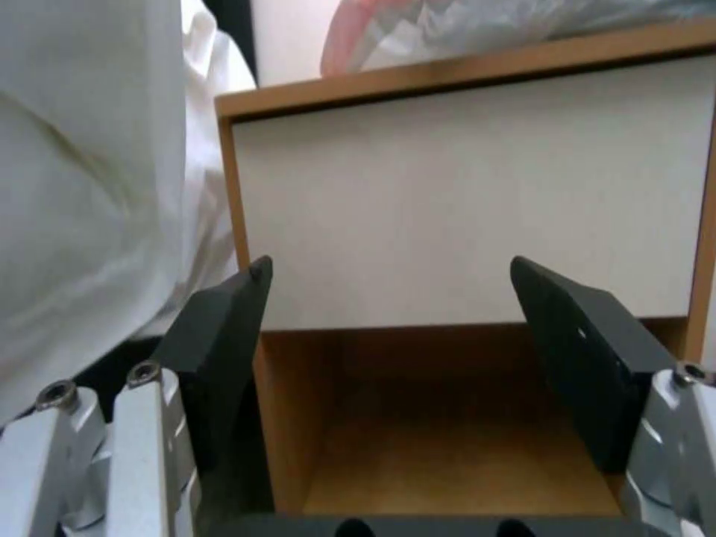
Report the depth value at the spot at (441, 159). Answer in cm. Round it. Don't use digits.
twenty-eight centimetres
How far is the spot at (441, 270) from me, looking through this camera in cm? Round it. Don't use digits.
thirty-one centimetres
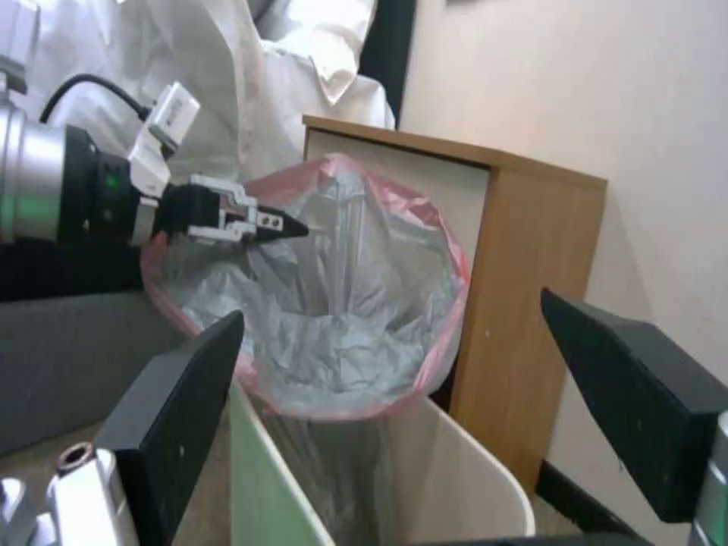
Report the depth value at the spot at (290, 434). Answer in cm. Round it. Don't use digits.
thirty-seven centimetres
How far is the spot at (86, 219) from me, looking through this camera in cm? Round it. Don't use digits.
thirty centimetres
